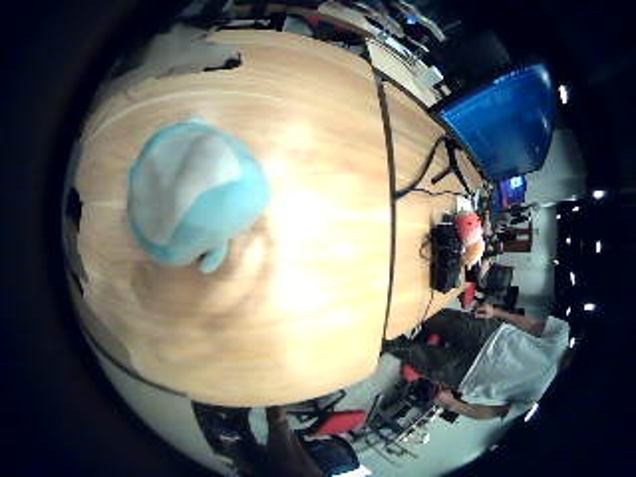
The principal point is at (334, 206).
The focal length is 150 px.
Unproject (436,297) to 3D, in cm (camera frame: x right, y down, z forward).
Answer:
(34.1, 25.0, 38.4)

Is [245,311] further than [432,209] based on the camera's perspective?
No

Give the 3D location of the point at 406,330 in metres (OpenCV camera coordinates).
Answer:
(0.204, 0.301, 0.316)

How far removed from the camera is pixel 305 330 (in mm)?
168

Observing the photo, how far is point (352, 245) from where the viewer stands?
0.204 metres

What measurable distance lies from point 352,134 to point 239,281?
10.09 inches

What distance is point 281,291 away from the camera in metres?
0.160

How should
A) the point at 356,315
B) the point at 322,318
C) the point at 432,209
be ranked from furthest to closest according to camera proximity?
1. the point at 432,209
2. the point at 356,315
3. the point at 322,318

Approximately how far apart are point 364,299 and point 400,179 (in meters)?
0.264

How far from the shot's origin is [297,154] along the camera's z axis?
176 millimetres

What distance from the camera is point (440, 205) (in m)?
0.404

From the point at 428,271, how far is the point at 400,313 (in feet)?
0.471

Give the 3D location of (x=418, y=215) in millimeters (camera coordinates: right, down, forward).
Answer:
(220, -11, 342)

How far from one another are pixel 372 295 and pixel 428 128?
0.569 m

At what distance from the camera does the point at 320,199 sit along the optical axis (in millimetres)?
187

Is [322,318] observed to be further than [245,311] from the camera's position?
Yes

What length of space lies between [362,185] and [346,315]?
0.193 meters

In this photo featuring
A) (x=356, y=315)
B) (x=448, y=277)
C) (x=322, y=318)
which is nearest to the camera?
(x=322, y=318)

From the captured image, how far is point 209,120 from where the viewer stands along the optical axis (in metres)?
0.128

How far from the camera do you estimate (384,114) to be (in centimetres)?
32.6

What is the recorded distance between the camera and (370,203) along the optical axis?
22.1cm

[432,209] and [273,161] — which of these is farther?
[432,209]

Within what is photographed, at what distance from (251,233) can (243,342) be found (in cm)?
14.2
